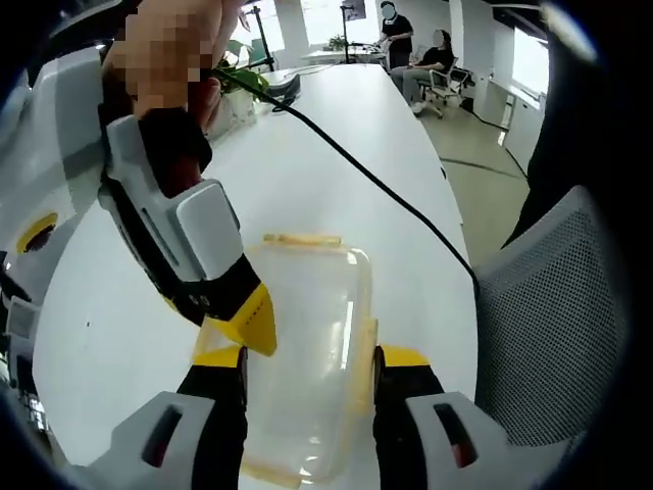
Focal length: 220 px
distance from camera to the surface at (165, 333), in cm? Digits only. 20.6
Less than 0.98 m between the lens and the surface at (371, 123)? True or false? True.
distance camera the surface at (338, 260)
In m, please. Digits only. 0.241
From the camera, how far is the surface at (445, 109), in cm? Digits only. 238.1
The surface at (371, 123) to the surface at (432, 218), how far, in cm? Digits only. 31.5
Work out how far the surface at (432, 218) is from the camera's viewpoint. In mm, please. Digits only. 261
